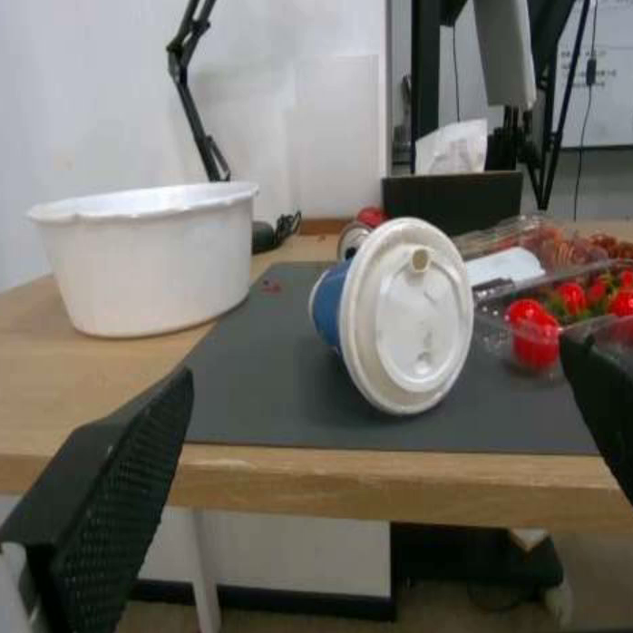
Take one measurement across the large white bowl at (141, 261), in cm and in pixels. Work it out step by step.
True size: about 18.4 cm
Endpoints: (53, 274), (251, 247)
Apparent size = sqrt((251 - 53)^2 + (274 - 247)^2) = 200 px
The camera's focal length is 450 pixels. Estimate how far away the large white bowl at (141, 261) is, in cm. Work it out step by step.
Depth = focal length * true size / apparent size = 450 * 18.4 / 200 = 41.4 cm
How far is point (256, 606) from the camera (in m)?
1.16
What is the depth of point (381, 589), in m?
1.11
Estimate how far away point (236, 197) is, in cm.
41.9
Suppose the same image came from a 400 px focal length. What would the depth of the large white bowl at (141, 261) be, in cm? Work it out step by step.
Depth = focal length * true size / apparent size = 400 * 18.4 / 200 = 36.8 cm
